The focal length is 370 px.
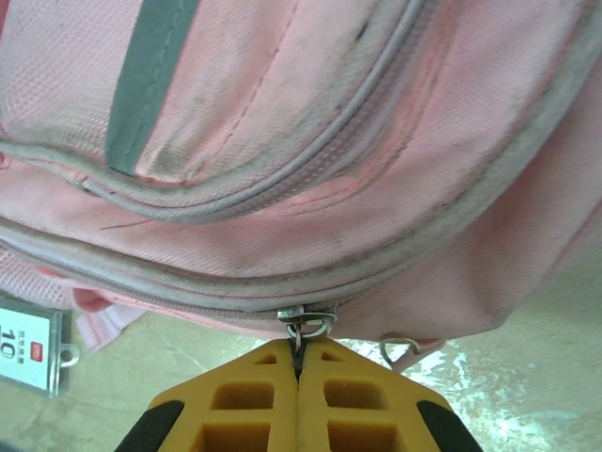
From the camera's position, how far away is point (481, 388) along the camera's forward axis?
0.486ft

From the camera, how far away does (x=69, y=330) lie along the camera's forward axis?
0.782ft

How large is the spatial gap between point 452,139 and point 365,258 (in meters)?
0.034

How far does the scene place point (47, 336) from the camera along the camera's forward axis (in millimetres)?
236

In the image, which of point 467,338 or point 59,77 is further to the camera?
point 467,338

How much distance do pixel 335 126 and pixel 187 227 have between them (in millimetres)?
46

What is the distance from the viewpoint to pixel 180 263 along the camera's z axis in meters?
0.097

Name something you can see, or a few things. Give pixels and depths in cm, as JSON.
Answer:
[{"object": "zip track", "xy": [188, 294], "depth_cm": 9.5}]

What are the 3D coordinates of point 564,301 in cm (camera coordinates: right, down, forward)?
(10.0, 2.9, 13.8)

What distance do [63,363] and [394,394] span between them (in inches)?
10.02

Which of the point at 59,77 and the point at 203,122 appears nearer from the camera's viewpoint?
the point at 203,122

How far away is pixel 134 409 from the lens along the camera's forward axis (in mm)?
219

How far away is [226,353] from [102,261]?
0.108 meters

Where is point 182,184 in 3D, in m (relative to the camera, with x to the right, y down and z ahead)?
(-0.030, -0.010, 0.094)

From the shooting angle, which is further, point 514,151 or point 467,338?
point 467,338

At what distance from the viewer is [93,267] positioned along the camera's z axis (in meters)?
0.106

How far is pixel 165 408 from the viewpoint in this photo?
0.061 meters

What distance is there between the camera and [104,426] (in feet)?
0.750
